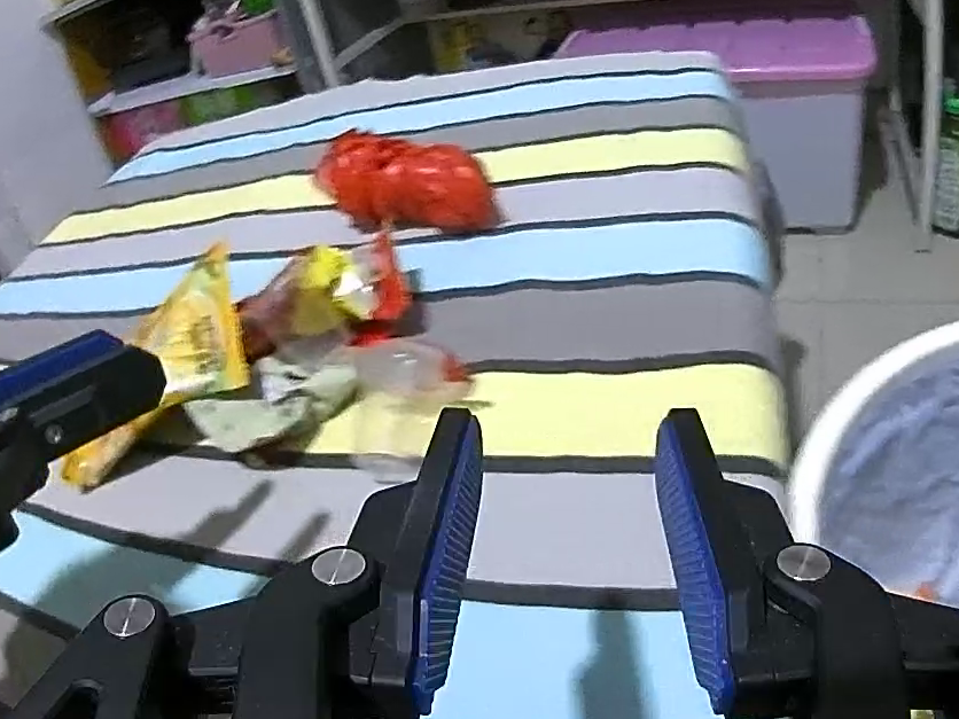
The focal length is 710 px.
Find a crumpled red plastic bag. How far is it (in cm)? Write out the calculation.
Location: (408, 180)
Opposite edges: (401, 229), (414, 142)
Size in the image = sqrt((414 - 401)**2 + (229 - 142)**2) = 88 px
Real size ~ 5.0 cm
Depth = focal length * real size / size in the image = 710 * 5.0 / 88 = 40.3 cm
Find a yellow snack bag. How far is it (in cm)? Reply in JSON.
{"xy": [190, 346], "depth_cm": 27.9}
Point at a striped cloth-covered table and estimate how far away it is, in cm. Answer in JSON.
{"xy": [638, 278], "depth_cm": 32.1}
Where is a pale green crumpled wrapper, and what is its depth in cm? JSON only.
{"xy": [282, 409], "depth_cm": 26.9}
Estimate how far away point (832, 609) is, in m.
0.068
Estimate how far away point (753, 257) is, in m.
0.326
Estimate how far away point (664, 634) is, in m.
0.179
